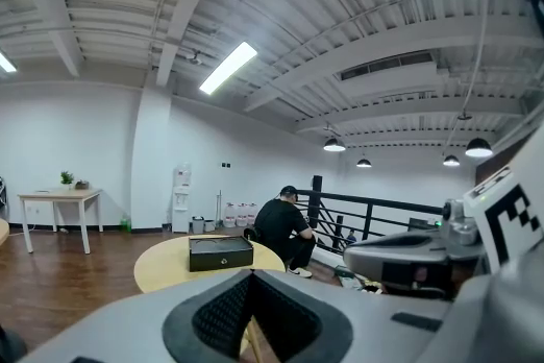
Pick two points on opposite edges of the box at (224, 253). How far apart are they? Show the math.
Physical size ≈ 23.2 cm
Edges: (189, 255), (253, 252)
Size in the image = √((253 - 189)² + (255 - 252)²) = 64 px
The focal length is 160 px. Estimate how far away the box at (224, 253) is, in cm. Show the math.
Depth = focal length · physical size / size in the image = 160 · 23.2 / 64 = 58.0 cm
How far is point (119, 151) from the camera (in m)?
2.220
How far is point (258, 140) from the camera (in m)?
3.819
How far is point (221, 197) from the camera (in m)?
3.421
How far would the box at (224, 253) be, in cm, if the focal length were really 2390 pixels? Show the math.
Depth = focal length · physical size / size in the image = 2390 · 23.2 / 64 = 866.4 cm
